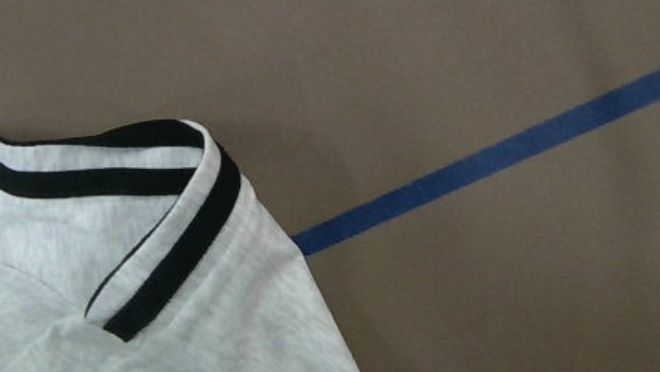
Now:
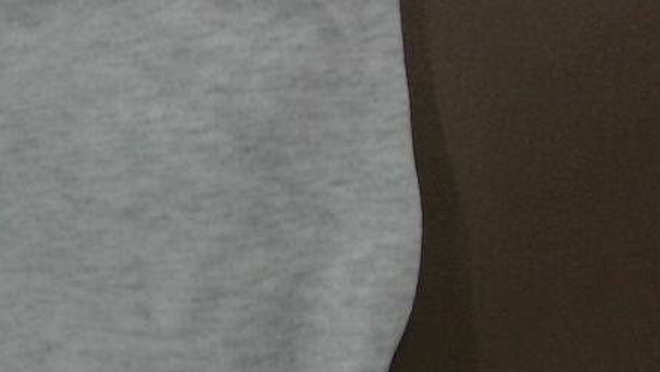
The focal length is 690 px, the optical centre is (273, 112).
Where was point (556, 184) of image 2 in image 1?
out of view
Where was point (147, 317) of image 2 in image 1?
out of view
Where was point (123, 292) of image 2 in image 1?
out of view
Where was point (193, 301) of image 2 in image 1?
out of view
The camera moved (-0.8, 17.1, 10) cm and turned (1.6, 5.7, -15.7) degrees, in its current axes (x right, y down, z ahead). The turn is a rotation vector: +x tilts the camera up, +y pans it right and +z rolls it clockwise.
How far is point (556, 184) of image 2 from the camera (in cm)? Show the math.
Same point in image 1: out of view, so can't triangulate
Depth by eye ≈ 15.9 cm
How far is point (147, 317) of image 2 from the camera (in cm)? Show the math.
Same point in image 1: out of view, so can't triangulate
Depth by eye ≈ 15.7 cm
